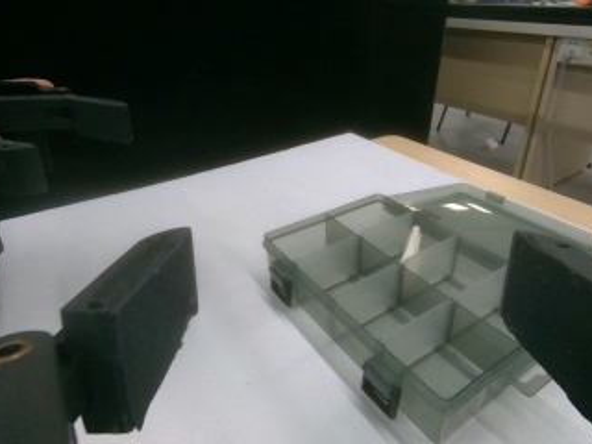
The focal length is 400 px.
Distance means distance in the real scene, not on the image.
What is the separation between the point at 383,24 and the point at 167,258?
4.190ft

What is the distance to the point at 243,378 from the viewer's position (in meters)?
0.265

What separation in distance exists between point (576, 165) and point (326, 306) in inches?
87.35

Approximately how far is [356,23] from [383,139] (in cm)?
57.0

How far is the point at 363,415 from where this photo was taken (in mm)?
237

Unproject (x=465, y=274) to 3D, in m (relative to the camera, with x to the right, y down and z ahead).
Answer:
(0.141, 0.044, 0.329)

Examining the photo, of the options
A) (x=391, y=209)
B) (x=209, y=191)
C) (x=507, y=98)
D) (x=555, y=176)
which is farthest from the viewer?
(x=555, y=176)

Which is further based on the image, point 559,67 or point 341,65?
point 559,67

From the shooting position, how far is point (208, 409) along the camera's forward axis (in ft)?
0.808

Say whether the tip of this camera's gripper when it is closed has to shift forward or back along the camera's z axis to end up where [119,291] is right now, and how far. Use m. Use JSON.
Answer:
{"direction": "back", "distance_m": 0.051}

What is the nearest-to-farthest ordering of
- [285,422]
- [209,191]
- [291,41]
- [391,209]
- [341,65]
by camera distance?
[285,422] < [391,209] < [209,191] < [291,41] < [341,65]

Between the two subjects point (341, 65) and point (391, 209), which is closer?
point (391, 209)

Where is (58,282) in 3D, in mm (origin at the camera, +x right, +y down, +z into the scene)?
(-212, 54, 366)

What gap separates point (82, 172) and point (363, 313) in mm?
744

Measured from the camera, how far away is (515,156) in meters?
2.307

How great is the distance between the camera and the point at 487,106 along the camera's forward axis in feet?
5.988

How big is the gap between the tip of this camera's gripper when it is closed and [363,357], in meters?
0.161

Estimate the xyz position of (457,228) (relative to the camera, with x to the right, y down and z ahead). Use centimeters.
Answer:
(16.2, 0.7, 39.6)

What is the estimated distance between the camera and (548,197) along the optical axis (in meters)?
0.489

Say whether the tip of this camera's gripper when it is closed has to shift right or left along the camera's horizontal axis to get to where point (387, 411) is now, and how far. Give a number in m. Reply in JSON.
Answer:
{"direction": "right", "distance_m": 0.040}

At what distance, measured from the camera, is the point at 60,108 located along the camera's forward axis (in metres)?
0.258

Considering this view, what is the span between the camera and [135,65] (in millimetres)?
809

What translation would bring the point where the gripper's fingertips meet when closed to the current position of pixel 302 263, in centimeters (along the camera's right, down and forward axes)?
(-0.8, 2.5, 19.5)

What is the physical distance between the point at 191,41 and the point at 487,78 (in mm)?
1451

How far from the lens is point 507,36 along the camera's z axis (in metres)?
1.628

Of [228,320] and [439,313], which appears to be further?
[228,320]

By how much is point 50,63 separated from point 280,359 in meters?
0.725
